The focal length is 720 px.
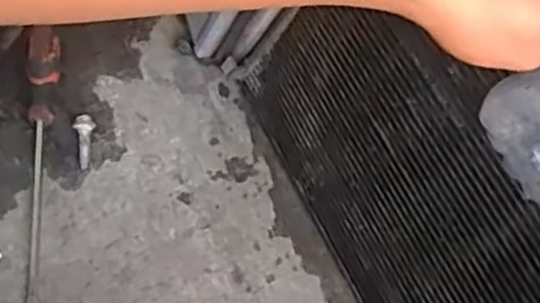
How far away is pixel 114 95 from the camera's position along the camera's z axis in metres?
0.73

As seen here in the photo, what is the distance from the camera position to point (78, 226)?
671 millimetres

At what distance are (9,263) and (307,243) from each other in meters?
0.28

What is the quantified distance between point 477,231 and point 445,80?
11.8cm

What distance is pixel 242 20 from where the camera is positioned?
0.70 meters

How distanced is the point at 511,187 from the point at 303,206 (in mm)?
232

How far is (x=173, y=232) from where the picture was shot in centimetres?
68.5

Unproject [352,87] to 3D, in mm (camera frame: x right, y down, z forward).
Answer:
(71, -57, 633)

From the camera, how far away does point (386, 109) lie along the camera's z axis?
2.004 ft

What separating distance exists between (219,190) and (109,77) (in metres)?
0.17

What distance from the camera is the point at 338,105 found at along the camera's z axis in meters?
0.65

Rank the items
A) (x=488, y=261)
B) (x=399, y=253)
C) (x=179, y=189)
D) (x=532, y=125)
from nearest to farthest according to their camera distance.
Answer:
1. (x=532, y=125)
2. (x=488, y=261)
3. (x=399, y=253)
4. (x=179, y=189)

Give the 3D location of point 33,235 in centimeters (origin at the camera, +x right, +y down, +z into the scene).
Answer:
(-22.2, 7.9, 65.9)

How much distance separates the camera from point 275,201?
715mm

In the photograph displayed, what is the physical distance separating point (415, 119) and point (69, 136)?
13.40 inches

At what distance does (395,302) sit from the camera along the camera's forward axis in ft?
2.10

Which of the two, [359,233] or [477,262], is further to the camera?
[359,233]

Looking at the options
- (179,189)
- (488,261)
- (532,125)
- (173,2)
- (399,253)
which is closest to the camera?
(173,2)

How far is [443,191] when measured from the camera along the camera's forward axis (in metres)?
0.58

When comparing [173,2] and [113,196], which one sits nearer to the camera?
[173,2]

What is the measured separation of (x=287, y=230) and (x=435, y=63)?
0.742 feet

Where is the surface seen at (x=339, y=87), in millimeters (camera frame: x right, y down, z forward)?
(62, -58, 646)

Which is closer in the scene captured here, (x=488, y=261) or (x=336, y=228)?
(x=488, y=261)
